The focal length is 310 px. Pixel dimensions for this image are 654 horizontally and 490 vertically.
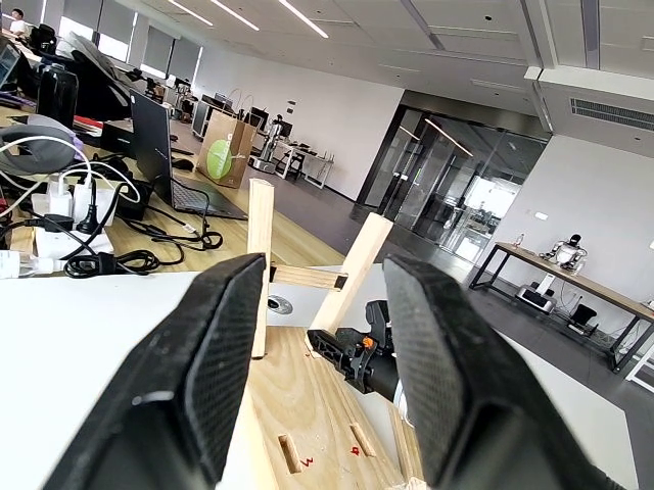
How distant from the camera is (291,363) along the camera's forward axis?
397 mm

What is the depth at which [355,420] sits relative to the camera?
1.180 feet

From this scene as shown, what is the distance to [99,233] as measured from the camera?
52.9cm

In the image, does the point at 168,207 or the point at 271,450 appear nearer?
the point at 271,450

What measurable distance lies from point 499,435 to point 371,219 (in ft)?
1.207

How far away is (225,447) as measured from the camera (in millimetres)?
70

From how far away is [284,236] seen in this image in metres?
1.007

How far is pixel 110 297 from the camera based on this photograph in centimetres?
42.9

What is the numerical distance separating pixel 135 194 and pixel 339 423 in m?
0.626

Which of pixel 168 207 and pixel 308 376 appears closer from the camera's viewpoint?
pixel 308 376

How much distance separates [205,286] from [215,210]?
0.926 meters

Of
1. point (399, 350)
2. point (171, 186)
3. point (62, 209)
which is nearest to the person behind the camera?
point (399, 350)

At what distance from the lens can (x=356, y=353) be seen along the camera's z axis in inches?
14.38

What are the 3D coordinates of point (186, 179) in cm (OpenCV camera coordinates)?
(-50.4, -27.1, 113.2)

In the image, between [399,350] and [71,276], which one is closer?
[399,350]

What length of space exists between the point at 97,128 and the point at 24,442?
1.227 metres

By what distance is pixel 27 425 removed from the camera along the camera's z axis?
0.831 feet

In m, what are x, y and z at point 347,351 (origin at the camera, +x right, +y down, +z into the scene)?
(0.028, 0.121, 0.379)

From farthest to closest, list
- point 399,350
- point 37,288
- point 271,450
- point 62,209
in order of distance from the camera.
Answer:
point 62,209 > point 37,288 > point 271,450 > point 399,350

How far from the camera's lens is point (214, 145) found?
51.12 inches

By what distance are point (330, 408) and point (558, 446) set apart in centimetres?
35.1

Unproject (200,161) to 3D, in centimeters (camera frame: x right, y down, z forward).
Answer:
(-54.1, -40.0, 135.4)

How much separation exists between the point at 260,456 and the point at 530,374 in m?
0.296
